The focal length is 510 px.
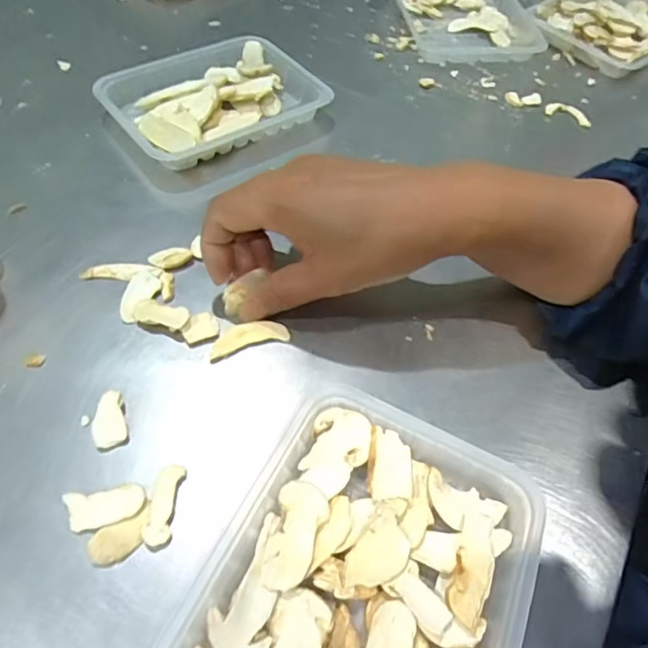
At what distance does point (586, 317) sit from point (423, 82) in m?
0.30

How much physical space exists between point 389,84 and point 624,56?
26.4 centimetres

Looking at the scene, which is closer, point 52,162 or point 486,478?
point 486,478

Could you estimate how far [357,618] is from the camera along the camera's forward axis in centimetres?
22.4

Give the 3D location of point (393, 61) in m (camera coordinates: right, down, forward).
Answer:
(0.069, -0.259, 0.508)

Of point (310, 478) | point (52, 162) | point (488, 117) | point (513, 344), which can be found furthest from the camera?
point (488, 117)

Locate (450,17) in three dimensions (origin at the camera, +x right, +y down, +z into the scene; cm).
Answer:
(13.9, -33.6, 56.2)

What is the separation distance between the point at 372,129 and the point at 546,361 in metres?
0.25

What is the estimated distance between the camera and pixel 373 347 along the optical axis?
1.011ft

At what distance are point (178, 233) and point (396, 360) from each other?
0.17m

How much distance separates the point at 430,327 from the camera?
319 millimetres

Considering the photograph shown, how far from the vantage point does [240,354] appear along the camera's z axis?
0.30 m

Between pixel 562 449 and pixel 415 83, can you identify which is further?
pixel 415 83

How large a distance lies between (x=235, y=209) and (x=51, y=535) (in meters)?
0.18

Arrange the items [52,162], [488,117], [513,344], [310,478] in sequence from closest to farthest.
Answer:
[310,478]
[513,344]
[52,162]
[488,117]

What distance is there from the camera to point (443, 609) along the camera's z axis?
0.21m

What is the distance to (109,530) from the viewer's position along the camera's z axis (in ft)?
0.76

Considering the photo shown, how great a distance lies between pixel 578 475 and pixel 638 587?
94 millimetres

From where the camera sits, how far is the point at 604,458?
28.0cm

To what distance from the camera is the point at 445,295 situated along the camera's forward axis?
1.111 ft

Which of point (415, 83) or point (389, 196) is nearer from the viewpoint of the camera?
point (389, 196)

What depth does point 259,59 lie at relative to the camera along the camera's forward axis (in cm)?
44.6

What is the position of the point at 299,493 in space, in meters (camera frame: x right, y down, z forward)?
(-0.011, 0.078, 0.236)
